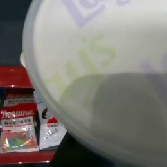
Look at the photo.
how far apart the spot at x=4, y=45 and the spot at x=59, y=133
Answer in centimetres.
40 centimetres

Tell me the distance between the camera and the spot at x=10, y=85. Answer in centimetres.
44 centimetres

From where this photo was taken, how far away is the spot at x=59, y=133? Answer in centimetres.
77 centimetres

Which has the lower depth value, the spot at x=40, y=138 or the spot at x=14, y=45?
the spot at x=14, y=45

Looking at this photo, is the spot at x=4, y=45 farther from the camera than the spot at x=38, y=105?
no

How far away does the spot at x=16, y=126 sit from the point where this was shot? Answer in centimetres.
78 centimetres

